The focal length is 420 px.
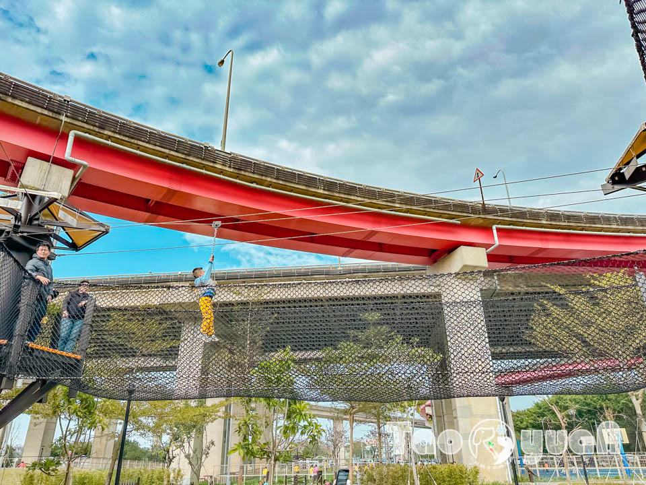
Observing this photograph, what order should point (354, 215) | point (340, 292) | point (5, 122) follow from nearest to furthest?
point (340, 292)
point (5, 122)
point (354, 215)

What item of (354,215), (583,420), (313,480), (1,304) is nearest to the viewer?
(1,304)

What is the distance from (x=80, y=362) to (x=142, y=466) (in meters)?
24.1

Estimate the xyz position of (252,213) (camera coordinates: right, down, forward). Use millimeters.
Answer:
(-1860, -749, 10938)

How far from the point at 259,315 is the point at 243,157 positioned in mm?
6187

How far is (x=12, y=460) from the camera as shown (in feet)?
75.4

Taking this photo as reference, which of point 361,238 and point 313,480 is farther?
point 313,480

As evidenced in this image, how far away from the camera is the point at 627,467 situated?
62.4 ft

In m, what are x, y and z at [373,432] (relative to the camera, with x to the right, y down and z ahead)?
(3.15, 11.79, 25.89)

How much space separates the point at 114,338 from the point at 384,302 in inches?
140

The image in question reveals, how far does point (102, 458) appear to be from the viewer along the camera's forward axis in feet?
85.9

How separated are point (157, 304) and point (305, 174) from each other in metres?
5.50

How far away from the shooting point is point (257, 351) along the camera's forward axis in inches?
205

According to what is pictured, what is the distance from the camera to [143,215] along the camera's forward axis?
10859 mm

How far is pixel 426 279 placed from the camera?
5770 millimetres

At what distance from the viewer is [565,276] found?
21.7 feet

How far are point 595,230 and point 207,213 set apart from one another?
12.5 metres

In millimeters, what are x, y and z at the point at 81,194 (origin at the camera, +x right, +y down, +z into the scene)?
(-5858, -1165, 10109)

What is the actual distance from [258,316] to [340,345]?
1.11 metres

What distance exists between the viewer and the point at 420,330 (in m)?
5.27

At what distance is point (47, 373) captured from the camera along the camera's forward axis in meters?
4.66

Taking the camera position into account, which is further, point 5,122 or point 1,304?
point 5,122
